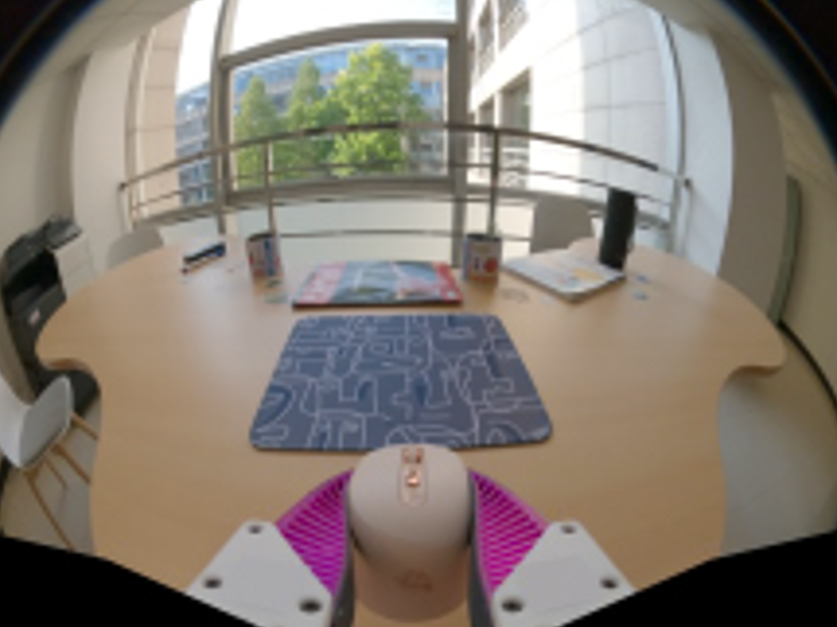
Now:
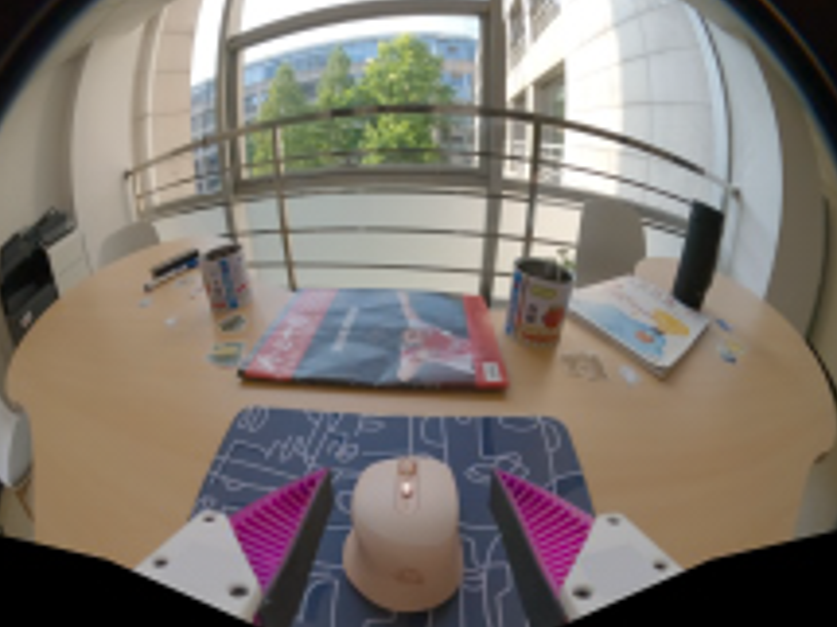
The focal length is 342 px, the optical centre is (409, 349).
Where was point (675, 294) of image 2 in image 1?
[600, 259]
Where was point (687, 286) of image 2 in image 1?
[608, 251]
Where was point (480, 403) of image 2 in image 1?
[446, 309]
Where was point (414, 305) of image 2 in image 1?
[401, 269]
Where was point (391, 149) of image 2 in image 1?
[364, 162]
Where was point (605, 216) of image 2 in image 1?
[555, 211]
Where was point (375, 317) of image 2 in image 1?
[377, 273]
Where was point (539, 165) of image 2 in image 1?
[499, 171]
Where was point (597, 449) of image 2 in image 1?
[520, 329]
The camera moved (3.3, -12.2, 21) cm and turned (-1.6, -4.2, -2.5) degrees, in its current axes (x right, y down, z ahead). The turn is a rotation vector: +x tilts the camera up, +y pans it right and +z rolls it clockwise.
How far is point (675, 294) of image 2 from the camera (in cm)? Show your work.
In image 1: (600, 259)
Lens distortion: too large to triangulate
Depth ≈ 51.4 cm
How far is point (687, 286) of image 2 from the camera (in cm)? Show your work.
In image 1: (608, 251)
Lens distortion: too large to triangulate
Depth ≈ 48.3 cm
